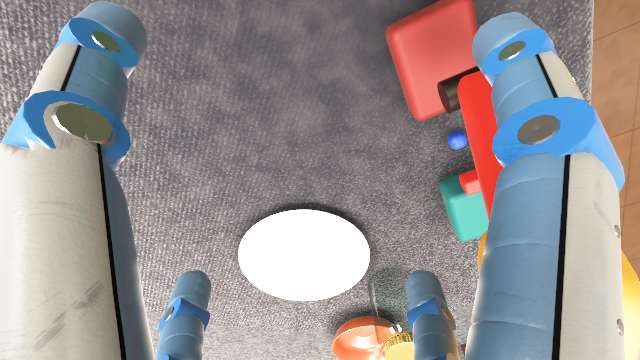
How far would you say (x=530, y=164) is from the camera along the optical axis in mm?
57

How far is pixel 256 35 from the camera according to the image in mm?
416

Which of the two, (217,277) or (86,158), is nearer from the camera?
(86,158)

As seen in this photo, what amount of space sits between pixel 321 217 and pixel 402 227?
0.535ft

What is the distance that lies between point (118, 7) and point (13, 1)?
0.461 m

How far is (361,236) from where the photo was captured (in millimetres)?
600

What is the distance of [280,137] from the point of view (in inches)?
19.67

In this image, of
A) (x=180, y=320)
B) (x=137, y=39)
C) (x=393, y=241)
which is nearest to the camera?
(x=137, y=39)

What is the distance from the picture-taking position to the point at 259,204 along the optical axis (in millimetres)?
573

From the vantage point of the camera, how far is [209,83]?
17.71 inches

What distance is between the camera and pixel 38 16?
39.8 cm

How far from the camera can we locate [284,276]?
0.677 meters

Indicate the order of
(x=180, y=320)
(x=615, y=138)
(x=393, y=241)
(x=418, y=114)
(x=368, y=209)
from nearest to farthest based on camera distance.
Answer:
1. (x=180, y=320)
2. (x=418, y=114)
3. (x=368, y=209)
4. (x=393, y=241)
5. (x=615, y=138)

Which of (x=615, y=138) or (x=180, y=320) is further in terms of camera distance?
(x=615, y=138)

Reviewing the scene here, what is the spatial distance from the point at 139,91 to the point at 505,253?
513 mm

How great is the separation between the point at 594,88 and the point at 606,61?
0.325 feet

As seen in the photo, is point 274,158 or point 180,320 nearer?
point 180,320

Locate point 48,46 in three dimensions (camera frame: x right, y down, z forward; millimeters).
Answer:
(-356, -175, 418)

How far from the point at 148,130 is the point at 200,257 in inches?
11.12

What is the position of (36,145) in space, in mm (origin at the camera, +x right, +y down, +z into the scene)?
(-47, -6, 53)

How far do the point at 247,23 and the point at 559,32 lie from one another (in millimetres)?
410

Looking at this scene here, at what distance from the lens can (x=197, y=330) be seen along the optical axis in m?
0.138

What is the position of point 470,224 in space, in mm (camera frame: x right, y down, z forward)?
(251, 74, 532)
